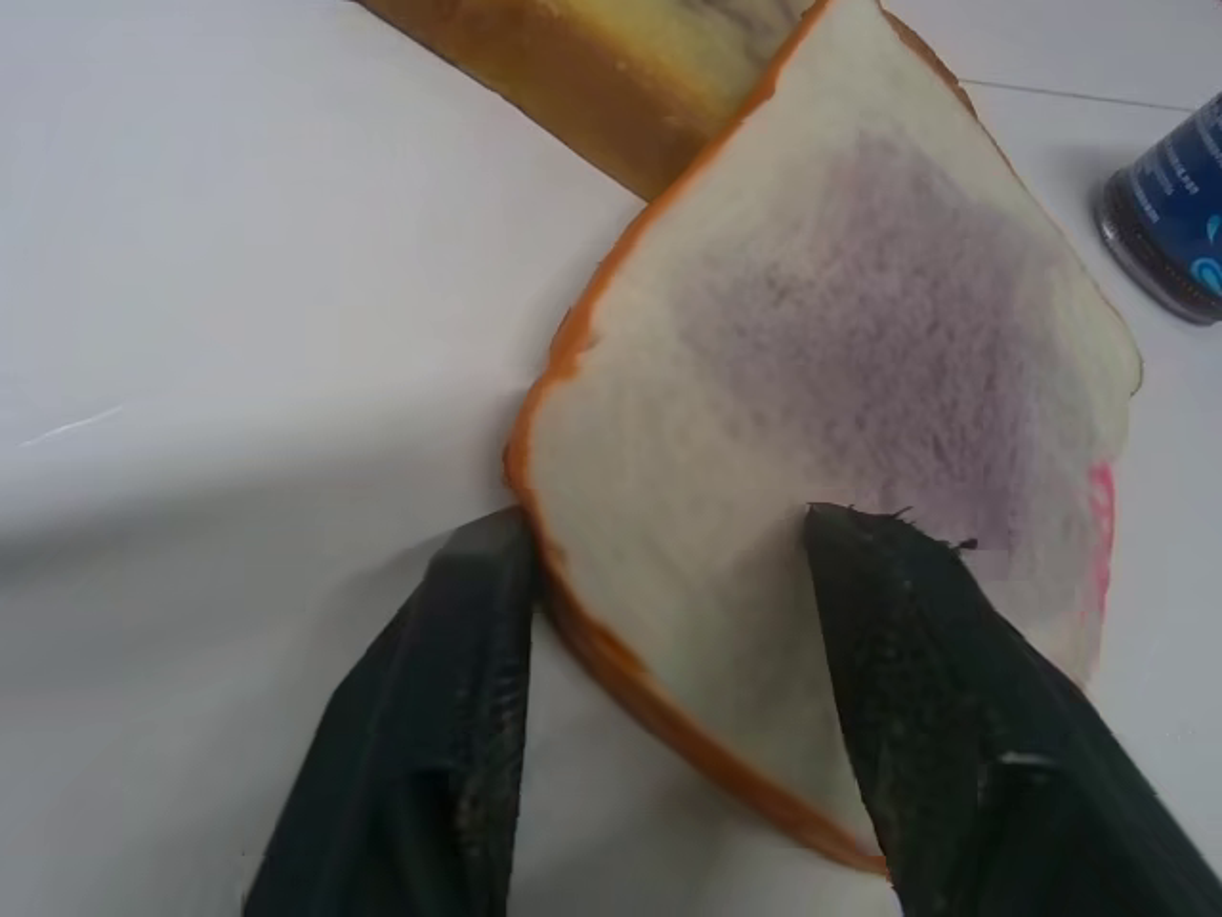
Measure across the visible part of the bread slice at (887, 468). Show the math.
True size ~ 10.3 cm
Endpoints: (618, 244), (1097, 643)
Size in pixels = sqrt((1097 - 618)**2 + (643 - 244)**2) = 623 px
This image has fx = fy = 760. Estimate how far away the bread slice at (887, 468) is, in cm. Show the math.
Distance from the camera = focal length * true size / size in pixels = 760 * 10.3 / 623 = 12.6 cm
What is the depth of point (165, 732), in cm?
7.7
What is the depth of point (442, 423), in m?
0.100
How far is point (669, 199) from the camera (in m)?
0.119
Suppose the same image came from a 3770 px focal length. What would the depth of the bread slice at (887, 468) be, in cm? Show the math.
Distance from the camera = focal length * true size / size in pixels = 3770 * 10.3 / 623 = 62.3 cm
